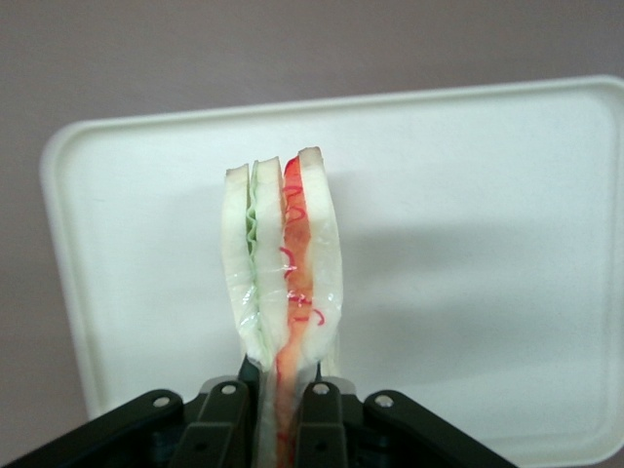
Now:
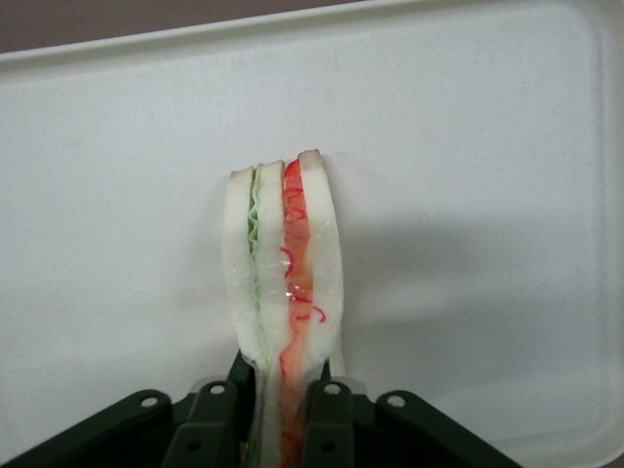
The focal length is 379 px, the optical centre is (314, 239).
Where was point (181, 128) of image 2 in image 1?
hidden
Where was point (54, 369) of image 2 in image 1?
[166, 357]
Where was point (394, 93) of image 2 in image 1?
[454, 157]
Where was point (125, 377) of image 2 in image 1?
[221, 367]
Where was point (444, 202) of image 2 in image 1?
[487, 244]
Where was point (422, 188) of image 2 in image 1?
[470, 233]
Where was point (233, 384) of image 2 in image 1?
on the gripper
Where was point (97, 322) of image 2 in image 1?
[204, 322]
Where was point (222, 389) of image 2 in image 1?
on the gripper
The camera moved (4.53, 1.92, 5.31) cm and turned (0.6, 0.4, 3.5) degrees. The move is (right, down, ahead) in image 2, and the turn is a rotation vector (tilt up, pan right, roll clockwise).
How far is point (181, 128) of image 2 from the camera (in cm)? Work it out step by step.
Match in image 1: hidden, so can't triangulate
Estimated depth ≈ 19.4 cm
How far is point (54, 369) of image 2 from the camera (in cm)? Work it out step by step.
Match in image 1: (166, 357)
Lens distortion: small
Without the rotation = (166, 357) rotated by (-0.6, -0.4, -3.5) degrees = (170, 371)
Shift in x = 170 - 54 = 116 px
Pixels from centre = 170 - 314 = -144 px
Depth = (focal length × move right - pixels from centre × move ahead) / shift = (379 × 4.53 - (-144) × 5.31) / 116 = (1716.87 - (-764.64)) / 116 = 2481.51 / 116 = 21.4 cm
